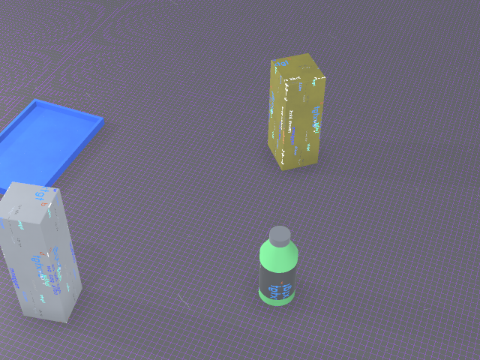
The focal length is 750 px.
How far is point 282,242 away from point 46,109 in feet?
2.123

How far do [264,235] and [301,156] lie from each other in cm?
18.3

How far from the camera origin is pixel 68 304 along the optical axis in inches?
43.16

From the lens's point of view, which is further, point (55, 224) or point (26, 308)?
point (26, 308)

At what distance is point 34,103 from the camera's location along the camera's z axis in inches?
57.48

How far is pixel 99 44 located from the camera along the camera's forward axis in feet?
5.354

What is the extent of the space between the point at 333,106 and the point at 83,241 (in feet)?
1.862

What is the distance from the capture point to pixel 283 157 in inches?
51.83

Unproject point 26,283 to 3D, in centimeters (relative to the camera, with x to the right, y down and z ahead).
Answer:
(-30.1, 14.6, 105.0)

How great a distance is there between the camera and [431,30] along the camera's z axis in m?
1.676

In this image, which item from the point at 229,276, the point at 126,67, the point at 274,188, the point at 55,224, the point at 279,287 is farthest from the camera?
the point at 126,67

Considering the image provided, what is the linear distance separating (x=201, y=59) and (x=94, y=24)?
0.283 metres

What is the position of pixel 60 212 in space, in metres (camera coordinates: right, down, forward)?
(-0.244, 0.044, 1.014)

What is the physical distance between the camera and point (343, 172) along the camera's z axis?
1.338 metres

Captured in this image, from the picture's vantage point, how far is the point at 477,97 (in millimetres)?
1498

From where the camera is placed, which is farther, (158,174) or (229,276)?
(158,174)

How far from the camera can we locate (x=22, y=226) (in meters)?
0.961

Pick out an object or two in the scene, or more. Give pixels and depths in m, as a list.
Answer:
- box [295, 110]: 1.251 m
